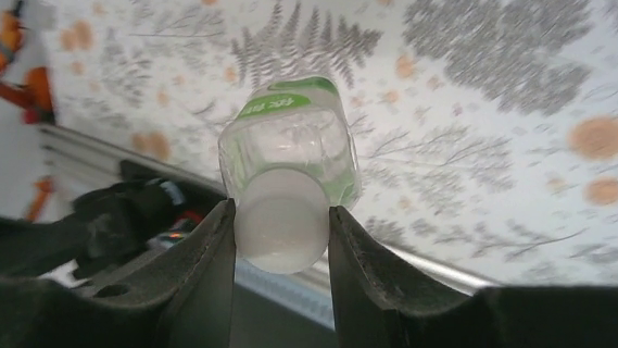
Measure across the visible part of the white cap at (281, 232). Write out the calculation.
Real span ~ 3.5 cm
Edges: (281, 169), (281, 273)
Span in the image = 273 - 169 = 104 px
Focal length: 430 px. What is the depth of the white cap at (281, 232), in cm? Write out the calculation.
Depth = focal length * real span / span in the image = 430 * 3.5 / 104 = 14.5 cm
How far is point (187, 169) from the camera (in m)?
0.53
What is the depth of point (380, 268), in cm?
8.8
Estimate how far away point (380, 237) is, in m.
0.41
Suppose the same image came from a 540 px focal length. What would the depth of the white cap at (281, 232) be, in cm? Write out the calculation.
Depth = focal length * real span / span in the image = 540 * 3.5 / 104 = 18.2 cm
